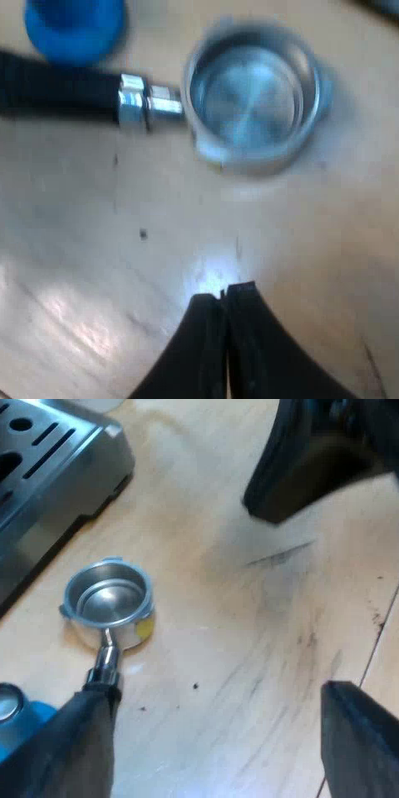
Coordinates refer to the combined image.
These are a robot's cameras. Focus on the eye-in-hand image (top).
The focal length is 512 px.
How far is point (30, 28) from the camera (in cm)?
24.8
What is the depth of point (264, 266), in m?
0.244
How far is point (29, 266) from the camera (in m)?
0.253
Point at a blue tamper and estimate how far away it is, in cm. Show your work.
Position in the image: (72, 26)
Endpoints: (27, 33), (124, 33)
Apparent size = 124 - 27 = 97 px
Actual size: about 4.6 cm
Distance from the camera = focal length * actual size / apparent size = 512 * 4.6 / 97 = 24.3 cm
